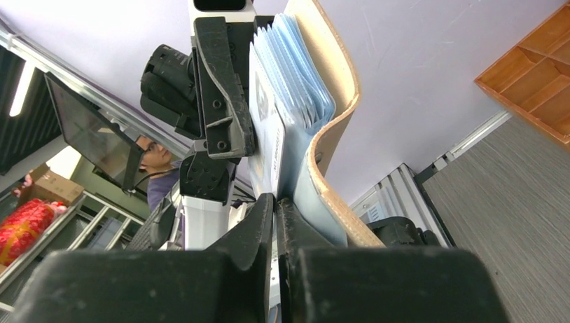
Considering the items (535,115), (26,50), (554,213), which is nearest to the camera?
(554,213)

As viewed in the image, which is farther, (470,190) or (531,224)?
(470,190)

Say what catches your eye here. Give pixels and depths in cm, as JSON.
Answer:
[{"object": "cards", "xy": [267, 133], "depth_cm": 13.9}]

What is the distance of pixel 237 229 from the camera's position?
0.319ft

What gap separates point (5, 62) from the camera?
8.826 feet

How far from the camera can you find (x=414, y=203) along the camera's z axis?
61.4 cm

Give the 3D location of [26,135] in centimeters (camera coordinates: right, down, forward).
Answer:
(-312.5, -31.3, 356.9)

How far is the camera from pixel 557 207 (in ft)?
1.32

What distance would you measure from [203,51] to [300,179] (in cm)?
11.9

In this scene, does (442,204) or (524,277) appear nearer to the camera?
(524,277)

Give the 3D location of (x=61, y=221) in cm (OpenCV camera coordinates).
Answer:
(-257.2, 68.7, 340.6)

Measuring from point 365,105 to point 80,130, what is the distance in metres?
0.60

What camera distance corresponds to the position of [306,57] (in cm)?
12.9

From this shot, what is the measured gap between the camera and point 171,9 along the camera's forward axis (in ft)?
1.84

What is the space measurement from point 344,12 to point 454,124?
1.119ft

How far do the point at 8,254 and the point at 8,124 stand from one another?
4.521 feet

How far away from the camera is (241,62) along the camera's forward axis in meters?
0.21

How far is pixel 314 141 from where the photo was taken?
0.11 meters
